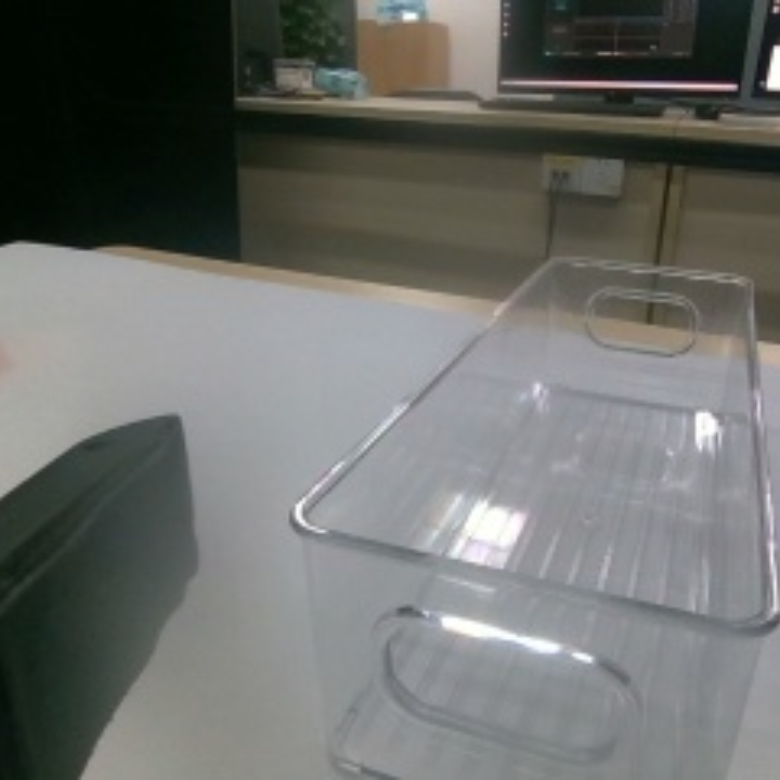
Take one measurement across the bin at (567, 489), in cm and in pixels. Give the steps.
Real span ≈ 10.1 cm
Edges: (290, 520), (771, 520)
Apparent span = 771 − 290 = 481 px
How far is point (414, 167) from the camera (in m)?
1.626
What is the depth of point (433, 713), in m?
0.155
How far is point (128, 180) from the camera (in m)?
1.487
